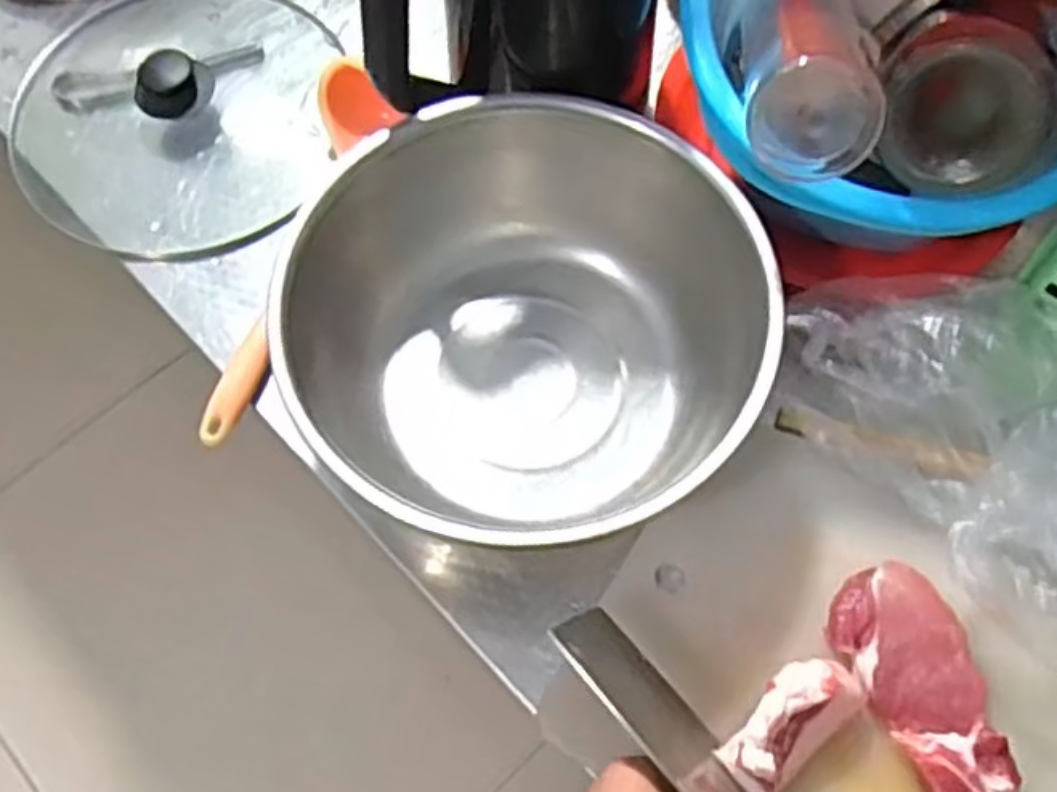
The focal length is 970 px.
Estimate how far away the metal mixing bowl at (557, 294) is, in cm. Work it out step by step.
Opposite edges: (267, 319), (784, 319)
True size ≈ 32.3 cm
Size in pixels = 784 - 267 = 517 px
Distance from the camera = focal length × true size / size in pixels = 970 × 32.3 / 517 = 60.6 cm
